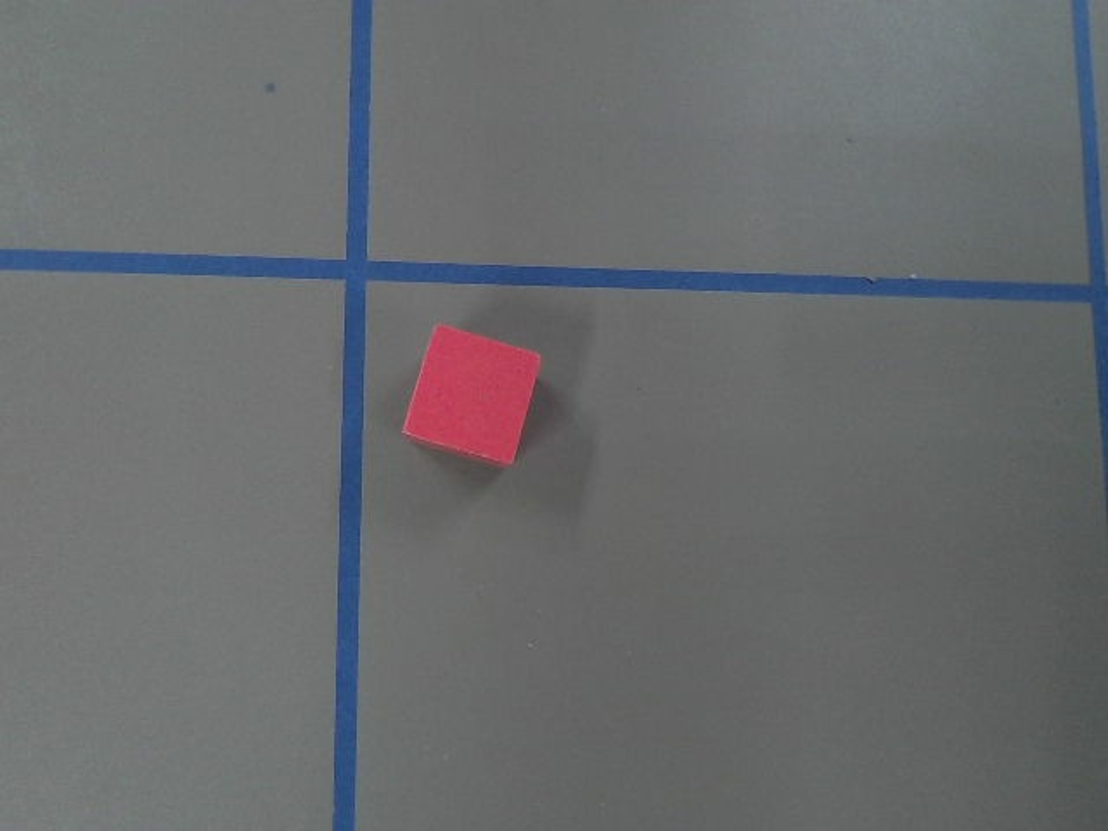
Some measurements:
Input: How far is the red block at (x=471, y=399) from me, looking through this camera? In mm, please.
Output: Around 350mm
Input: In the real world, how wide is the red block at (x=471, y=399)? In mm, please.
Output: Around 49mm
